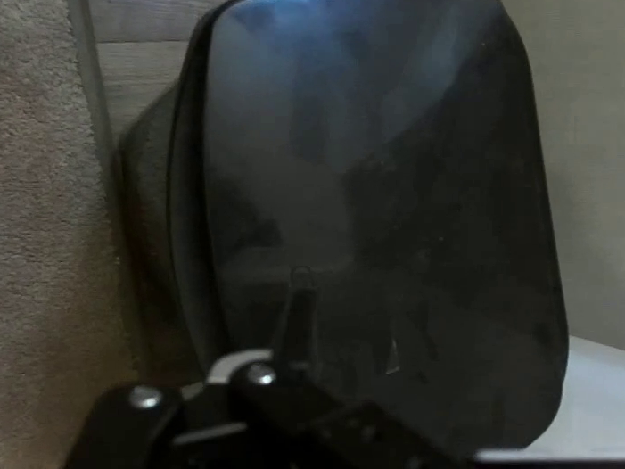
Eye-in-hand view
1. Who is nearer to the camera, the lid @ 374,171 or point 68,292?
lid @ 374,171
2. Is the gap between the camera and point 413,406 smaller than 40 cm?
No
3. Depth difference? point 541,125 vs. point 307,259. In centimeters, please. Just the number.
53.4
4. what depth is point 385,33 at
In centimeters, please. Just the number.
45.2
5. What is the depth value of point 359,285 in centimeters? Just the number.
44.8
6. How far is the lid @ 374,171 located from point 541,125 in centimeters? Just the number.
61.1
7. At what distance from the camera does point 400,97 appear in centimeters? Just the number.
45.6
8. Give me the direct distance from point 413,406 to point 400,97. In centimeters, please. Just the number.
22.4
